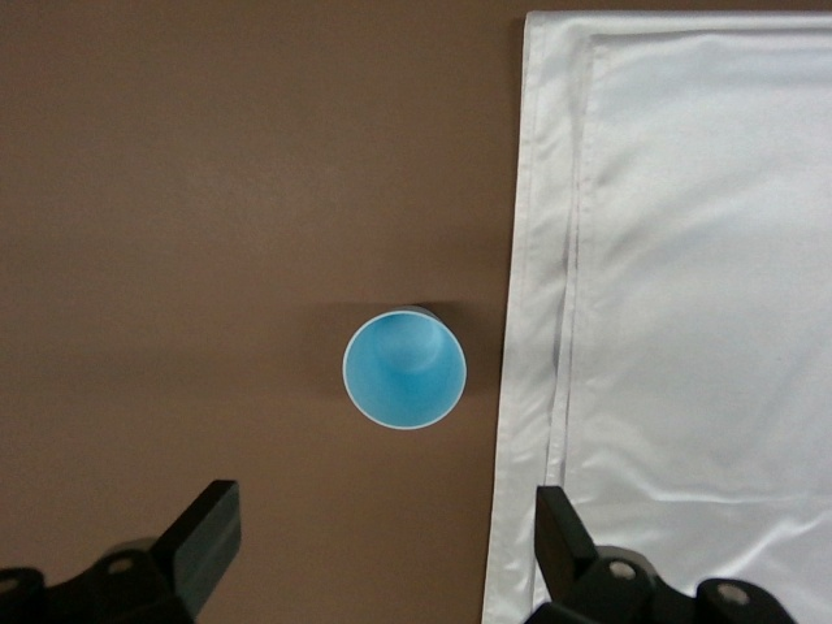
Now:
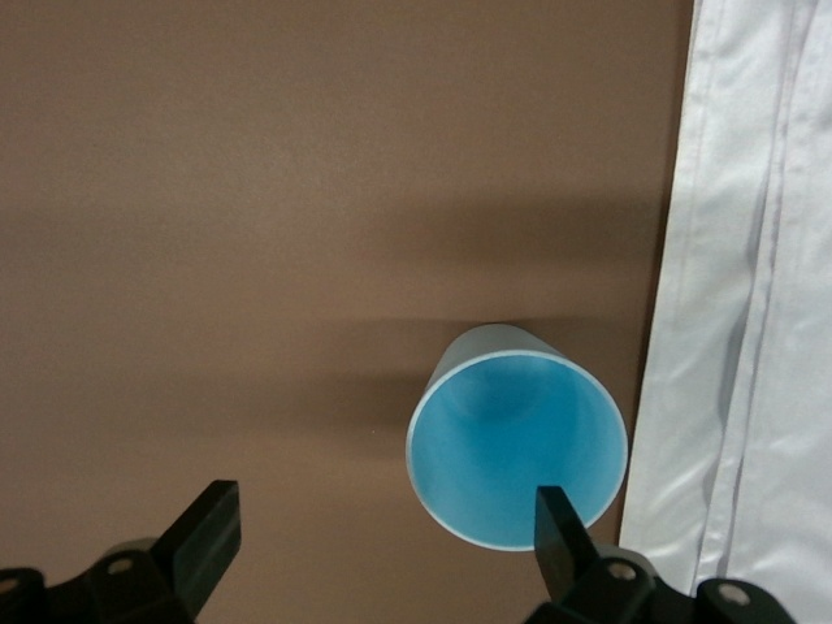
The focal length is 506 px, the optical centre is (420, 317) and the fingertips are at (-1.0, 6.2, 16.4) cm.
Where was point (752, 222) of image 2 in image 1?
[564, 241]
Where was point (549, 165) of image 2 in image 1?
[440, 204]
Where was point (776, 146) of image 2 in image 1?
[574, 195]
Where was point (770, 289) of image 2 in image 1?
[576, 282]
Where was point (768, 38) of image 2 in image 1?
[564, 132]
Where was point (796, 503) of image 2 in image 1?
[605, 421]
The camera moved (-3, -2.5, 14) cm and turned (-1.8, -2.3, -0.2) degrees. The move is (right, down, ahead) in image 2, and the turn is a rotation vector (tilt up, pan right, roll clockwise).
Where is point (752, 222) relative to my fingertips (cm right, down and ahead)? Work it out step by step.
Same point in image 1: (564, 241)
Lens distortion: small
Corrected for the turn = (564, 241) rotated by (1.8, 2.3, 0.2) degrees = (587, 224)
Disparity in x = 587 - 752 = -165 px
Pixels from centre = 587 - 420 = 167 px
Depth = (focal length * move right - pixels from centre * move ahead) / disparity = (506 * (-3) - 167 * 14) / (-165) = (-1518 - 2338) / (-165) = -3856 / (-165) = 23.4 cm
Right of the camera: about 15.6 cm
Down from the camera: about -4.4 cm
From the fingertips = (right, down, depth) - fingertips = (15.6, -4.4, 23.4) - (-1.0, 6.2, 16.4) = (16.6, -10.6, 7.0) cm
Between the fingers? no
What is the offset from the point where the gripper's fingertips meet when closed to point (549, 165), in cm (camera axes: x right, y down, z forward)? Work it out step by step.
Same point in image 1: (440, 204)
Lens distortion: small
Corrected for the turn = (440, 204) rotated by (1.8, 2.3, 0.2) degrees = (461, 187)
Disparity in x = 461 - 549 = -88 px
Pixels from centre = 461 - 420 = 41 px
Depth = (focal length * move right - pixels from centre * move ahead) / disparity = (506 * (-3) - 41 * 14) / (-88) = (-1518 - 574) / (-88) = -2092 / (-88) = 23.8 cm
Right of the camera = (x - centre x) * depth / focal length = (549 - 420) * 23.8 / 506 = 6.1 cm
Down from the camera = (y - centre y) * depth / focal length = (165 - 317) * 23.8 / 506 = -7.1 cm
From the fingertips = (right, down, depth) - fingertips = (6.1, -7.1, 23.8) - (-1.0, 6.2, 16.4) = (7.1, -13.3, 7.4) cm
Between the fingers? no
